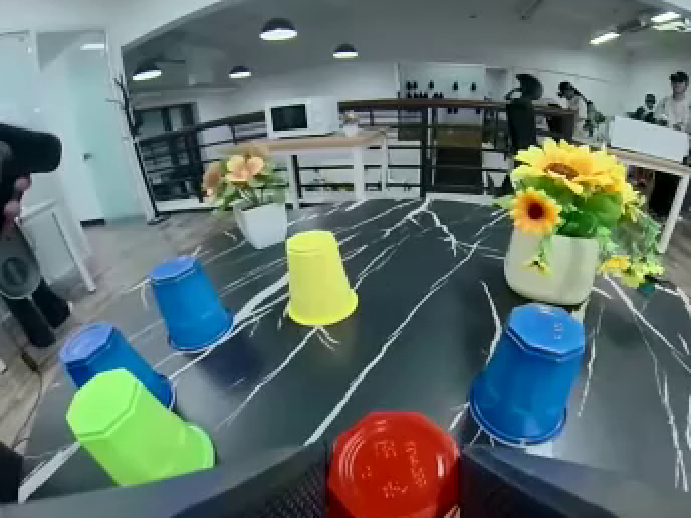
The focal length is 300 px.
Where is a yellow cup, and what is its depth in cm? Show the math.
Position in the image: (320, 296)
Endpoints: (322, 231), (322, 324)
Size in the image = 324 - 231 = 93 px
Actual size: about 9.1 cm
Distance = focal length * actual size / size in the image = 300 * 9.1 / 93 = 29.4 cm
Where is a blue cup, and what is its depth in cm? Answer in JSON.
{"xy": [521, 388], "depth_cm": 17.2}
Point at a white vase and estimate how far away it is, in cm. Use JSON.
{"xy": [575, 257], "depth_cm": 28.6}
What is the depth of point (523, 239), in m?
0.311
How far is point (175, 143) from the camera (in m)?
3.098
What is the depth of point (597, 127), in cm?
243.1
